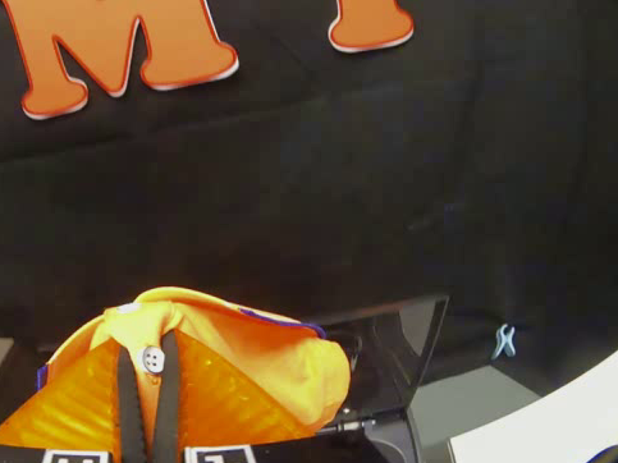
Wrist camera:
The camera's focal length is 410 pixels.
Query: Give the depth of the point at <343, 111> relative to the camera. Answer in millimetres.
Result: Its depth is about 703 mm.
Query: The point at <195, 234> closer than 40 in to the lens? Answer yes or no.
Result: yes
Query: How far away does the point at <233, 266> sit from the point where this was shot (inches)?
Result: Around 32.3 in.
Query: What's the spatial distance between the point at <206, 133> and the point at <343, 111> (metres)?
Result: About 0.247 m apart.
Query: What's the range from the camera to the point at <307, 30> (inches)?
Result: That's 23.7 in.
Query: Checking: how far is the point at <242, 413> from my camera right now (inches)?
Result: 4.1 in, roughly.
